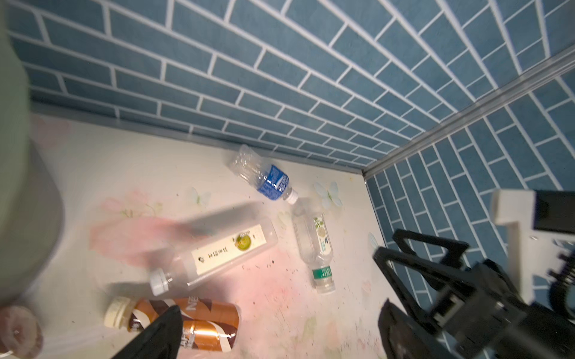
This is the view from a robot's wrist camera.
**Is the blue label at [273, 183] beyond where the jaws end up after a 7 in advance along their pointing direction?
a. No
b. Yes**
b. Yes

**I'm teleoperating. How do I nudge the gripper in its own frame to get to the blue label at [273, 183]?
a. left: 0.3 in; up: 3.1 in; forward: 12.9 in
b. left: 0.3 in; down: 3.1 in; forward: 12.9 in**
b. left: 0.3 in; down: 3.1 in; forward: 12.9 in

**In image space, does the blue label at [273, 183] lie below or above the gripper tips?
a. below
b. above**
b. above

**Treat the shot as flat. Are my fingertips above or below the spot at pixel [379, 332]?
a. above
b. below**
a. above

